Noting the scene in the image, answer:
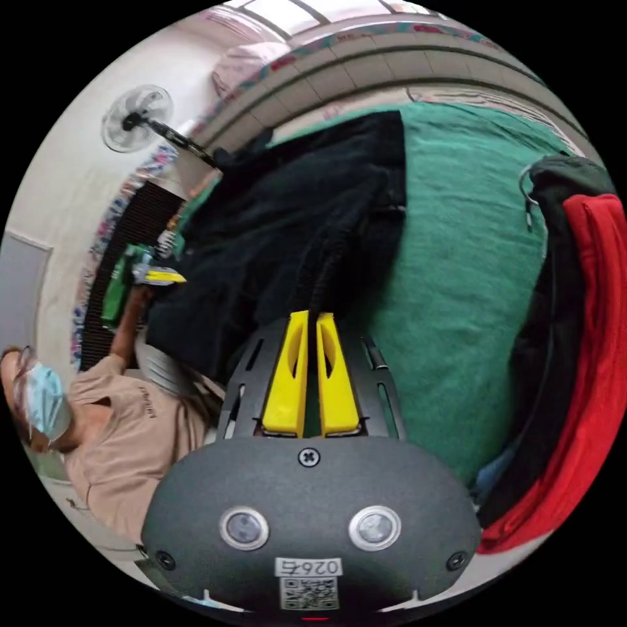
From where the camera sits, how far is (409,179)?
0.872 feet

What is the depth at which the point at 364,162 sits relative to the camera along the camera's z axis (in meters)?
0.285

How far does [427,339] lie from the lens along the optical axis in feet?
0.725

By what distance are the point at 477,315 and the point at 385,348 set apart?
14.0 cm

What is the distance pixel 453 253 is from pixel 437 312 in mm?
95

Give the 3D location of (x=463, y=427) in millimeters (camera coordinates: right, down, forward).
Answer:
(193, 143, 171)

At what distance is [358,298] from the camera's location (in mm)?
280

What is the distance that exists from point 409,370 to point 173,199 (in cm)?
211.3

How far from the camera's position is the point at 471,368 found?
7.26 inches

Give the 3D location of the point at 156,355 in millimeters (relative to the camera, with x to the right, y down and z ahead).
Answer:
(-682, 156, 598)

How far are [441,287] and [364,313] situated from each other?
0.120 meters

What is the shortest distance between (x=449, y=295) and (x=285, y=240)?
31.5 centimetres

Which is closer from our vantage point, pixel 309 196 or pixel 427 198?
pixel 427 198

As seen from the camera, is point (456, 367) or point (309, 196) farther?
point (309, 196)

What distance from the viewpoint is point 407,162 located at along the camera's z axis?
0.271 m

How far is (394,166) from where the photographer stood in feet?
0.878

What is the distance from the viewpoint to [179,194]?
1.262m

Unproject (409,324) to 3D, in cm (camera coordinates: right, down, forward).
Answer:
(12.8, 0.8, 23.7)

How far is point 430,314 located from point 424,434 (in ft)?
0.541

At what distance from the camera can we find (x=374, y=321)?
10.32 inches
